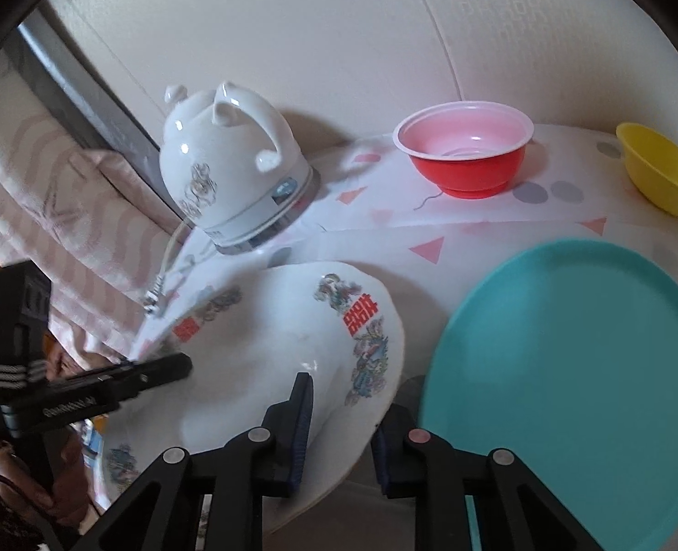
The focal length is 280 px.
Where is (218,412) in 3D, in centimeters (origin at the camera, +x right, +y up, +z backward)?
(-8.2, -9.1, -16.2)

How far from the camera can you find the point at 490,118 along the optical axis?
20.4 centimetres

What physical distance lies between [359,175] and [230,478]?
0.291 m

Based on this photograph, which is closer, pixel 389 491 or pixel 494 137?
pixel 389 491

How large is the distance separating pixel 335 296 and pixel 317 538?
14.9 centimetres

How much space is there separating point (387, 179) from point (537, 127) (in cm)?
21.4

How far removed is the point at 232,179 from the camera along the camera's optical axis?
23.7 cm

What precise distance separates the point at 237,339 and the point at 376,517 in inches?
6.02

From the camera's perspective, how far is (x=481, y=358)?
0.138m

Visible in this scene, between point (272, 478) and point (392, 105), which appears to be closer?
point (272, 478)

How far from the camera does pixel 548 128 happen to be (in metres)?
0.238

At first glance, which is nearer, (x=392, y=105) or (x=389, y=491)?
(x=389, y=491)

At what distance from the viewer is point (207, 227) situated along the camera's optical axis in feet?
0.925

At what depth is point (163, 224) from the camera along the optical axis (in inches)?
18.21

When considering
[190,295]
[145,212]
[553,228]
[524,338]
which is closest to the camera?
[524,338]

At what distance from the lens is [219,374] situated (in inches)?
7.10

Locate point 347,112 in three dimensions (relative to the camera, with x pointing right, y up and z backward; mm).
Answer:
(11, 208, -317)

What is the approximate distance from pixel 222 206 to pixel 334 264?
0.481ft

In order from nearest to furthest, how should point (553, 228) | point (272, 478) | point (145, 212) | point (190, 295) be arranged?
point (272, 478) < point (553, 228) < point (190, 295) < point (145, 212)

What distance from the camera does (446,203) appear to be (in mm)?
221

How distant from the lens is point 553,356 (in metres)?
0.119

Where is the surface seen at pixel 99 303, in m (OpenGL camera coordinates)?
(-0.495, -0.042, -0.425)

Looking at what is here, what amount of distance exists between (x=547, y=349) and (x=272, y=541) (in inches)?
8.02
